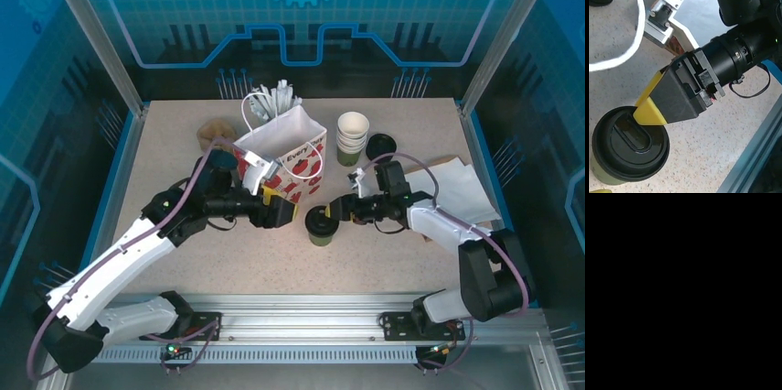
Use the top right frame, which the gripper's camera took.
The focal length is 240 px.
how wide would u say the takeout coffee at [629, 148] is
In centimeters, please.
Maybe 8.4 centimeters.
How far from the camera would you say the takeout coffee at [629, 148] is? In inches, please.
About 10.2 inches from the camera.
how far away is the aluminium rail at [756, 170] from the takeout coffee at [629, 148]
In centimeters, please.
Close to 32.4 centimeters.
